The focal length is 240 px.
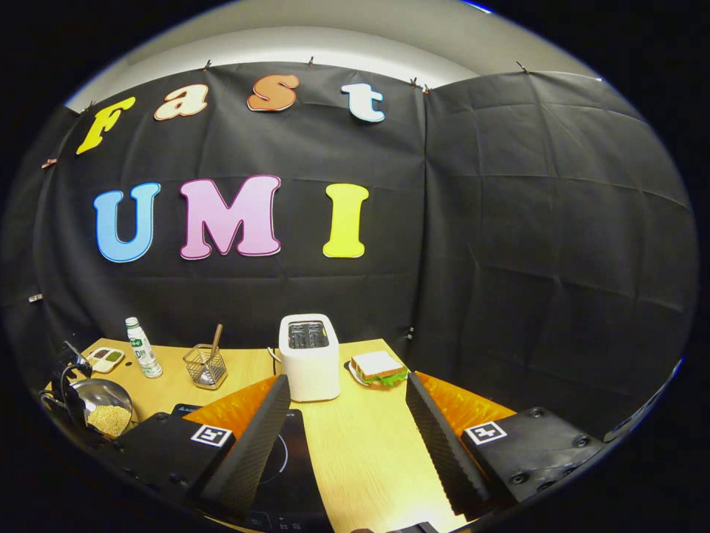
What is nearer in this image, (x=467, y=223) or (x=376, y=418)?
(x=376, y=418)

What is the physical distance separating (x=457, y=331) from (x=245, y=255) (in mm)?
946

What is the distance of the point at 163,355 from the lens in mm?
559

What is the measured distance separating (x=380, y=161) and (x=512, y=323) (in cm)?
98.6

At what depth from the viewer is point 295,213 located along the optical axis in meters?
0.891

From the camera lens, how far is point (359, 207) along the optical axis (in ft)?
3.261

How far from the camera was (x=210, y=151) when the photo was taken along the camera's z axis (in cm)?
68.8

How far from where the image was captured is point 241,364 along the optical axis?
23.52 inches

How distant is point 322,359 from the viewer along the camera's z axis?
44.4 cm

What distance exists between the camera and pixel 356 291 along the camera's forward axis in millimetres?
1044

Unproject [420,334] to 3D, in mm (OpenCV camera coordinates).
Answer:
(327, 382, 1096)

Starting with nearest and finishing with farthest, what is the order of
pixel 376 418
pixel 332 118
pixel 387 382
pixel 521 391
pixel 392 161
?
1. pixel 376 418
2. pixel 387 382
3. pixel 521 391
4. pixel 332 118
5. pixel 392 161

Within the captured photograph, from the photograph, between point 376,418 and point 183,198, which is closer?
point 376,418

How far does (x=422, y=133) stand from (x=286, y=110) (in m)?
0.783

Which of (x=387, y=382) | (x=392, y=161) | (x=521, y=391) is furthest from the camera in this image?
(x=392, y=161)

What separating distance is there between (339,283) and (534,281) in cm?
79.5

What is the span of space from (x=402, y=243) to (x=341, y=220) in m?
0.336

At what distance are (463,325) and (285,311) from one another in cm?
75.8

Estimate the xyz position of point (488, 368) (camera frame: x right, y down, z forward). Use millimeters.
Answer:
(562, 474, 784)

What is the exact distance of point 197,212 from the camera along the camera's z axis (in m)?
0.713

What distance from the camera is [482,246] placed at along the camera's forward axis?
874mm

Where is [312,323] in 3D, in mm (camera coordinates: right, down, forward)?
(-112, 171, 599)

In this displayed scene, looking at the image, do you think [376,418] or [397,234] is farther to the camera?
[397,234]
